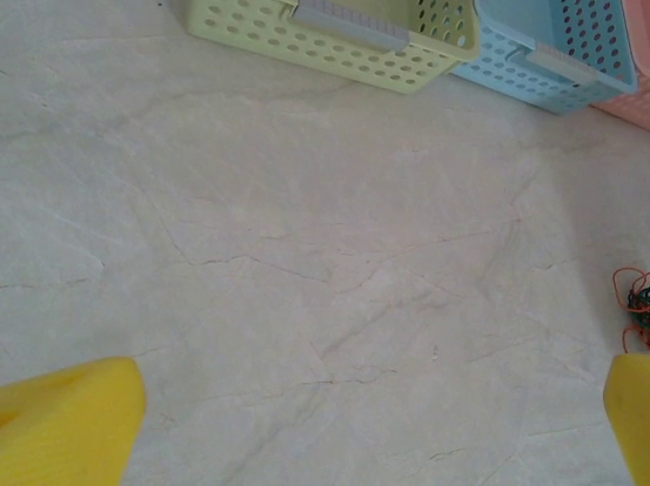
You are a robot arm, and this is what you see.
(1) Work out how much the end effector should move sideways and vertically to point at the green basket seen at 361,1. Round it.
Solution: Just 0.01 meters to the left and 0.06 meters up.
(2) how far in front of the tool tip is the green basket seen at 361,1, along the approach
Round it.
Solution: Around 0.38 meters to go.
